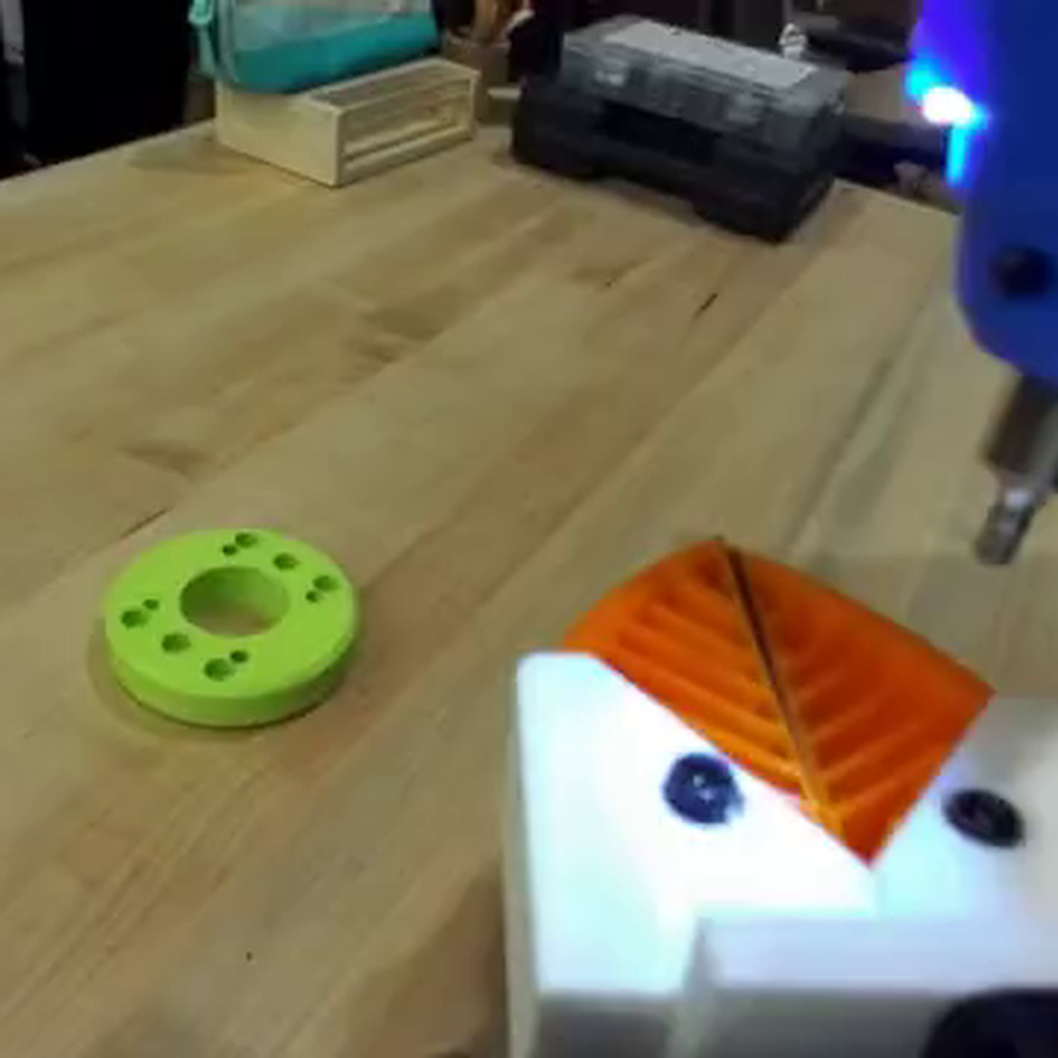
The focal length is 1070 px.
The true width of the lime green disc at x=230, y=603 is 0.09m.
